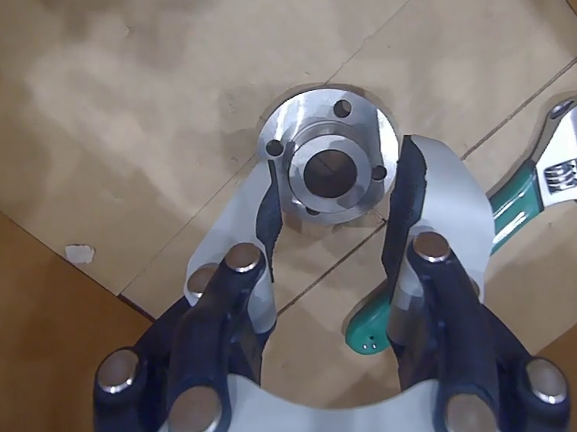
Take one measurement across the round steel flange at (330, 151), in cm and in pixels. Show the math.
Actual size ~ 5.4 cm
Edge pixels: (303, 91), (360, 216)
Size in the image = sqrt((360 - 303)**2 + (216 - 91)**2) = 137 px
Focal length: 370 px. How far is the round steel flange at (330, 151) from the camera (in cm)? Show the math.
Distance = focal length * actual size / size in the image = 370 * 5.4 / 137 = 14.6 cm
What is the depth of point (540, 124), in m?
0.149
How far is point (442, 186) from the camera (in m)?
0.102
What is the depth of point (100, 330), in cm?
14.7
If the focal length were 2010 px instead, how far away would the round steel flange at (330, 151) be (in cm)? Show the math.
Distance = focal length * actual size / size in the image = 2010 * 5.4 / 137 = 79.2 cm
